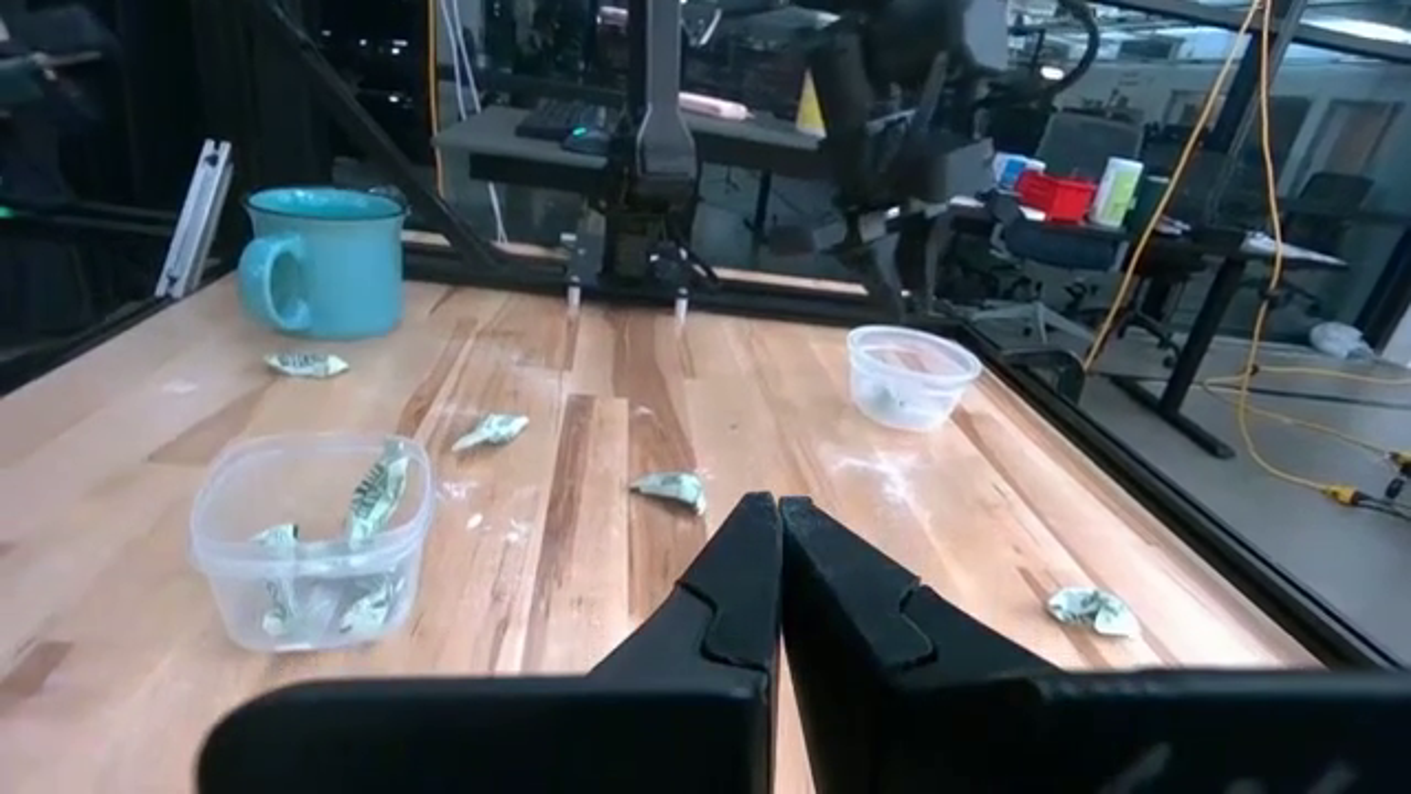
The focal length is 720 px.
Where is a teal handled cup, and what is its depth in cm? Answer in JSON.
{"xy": [320, 261], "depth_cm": 51.4}
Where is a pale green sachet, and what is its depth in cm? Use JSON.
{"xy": [677, 486], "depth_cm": 43.0}
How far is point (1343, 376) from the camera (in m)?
4.22
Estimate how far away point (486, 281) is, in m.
0.72
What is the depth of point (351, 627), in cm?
28.3
